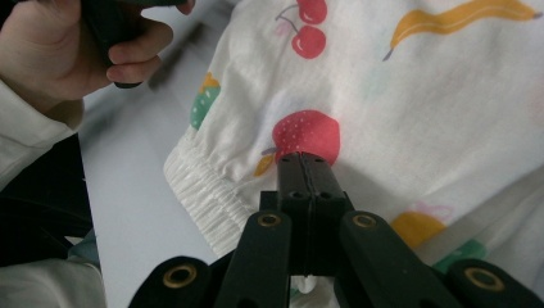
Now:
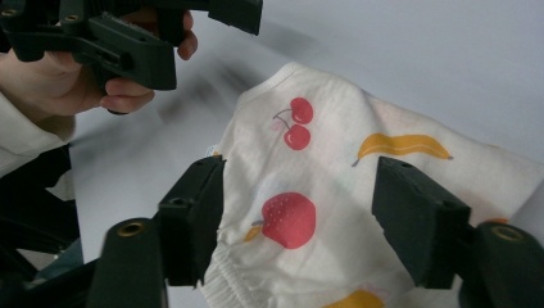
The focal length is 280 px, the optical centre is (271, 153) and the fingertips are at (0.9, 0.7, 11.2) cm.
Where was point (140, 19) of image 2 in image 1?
out of view
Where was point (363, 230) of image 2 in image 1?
[406, 137]
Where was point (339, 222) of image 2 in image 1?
[370, 133]
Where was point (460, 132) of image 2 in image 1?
out of view
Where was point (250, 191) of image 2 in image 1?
[256, 115]
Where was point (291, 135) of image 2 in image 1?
[301, 40]
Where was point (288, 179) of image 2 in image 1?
[301, 94]
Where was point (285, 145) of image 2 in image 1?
[294, 54]
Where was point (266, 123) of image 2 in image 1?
[267, 27]
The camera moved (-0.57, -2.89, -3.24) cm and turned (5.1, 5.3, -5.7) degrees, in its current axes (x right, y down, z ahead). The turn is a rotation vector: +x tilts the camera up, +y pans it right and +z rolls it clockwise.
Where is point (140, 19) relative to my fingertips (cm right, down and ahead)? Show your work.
In image 1: out of view, so can't triangulate
Depth ≈ 19.9 cm
Right of the camera = (x - centre x) × depth / focal length = (140 - 271) × 19.9 / 280 = -9.3 cm
Down from the camera = (y - centre y) × depth / focal length = (19 - 153) × 19.9 / 280 = -9.5 cm
From the fingertips = (right, down, depth) - fingertips = (-9.3, -9.5, 19.9) - (0.9, 0.7, 11.2) = (-10.2, -10.2, 8.7) cm
Between the fingers? no
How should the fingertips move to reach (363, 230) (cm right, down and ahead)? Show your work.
In image 1: (406, 137)
Lens distortion: small
Without the rotation = (406, 137) rotated by (-5.1, -5.3, 5.7) degrees = (375, 174)
Disparity in y = 174 - 230 = -56 px
Pixels from centre = 174 - 153 = 21 px
Depth = (focal length × move down - pixels from centre × move ahead) / disparity = (280 × (-2.89) - 21 × (-3.24)) / (-56) = (-809.2 - (-68.04)) / (-56) = -741.16 / (-56) = 13.2 cm
Right of the camera = (x - centre x) × depth / focal length = (363 - 271) × 13.2 / 280 = 4.3 cm
Down from the camera = (y - centre y) × depth / focal length = (230 - 153) × 13.2 / 280 = 3.6 cm
From the fingertips = (right, down, depth) - fingertips = (4.3, 3.6, 13.2) - (0.9, 0.7, 11.2) = (3.4, 2.9, 2.0) cm
Between the fingers? no
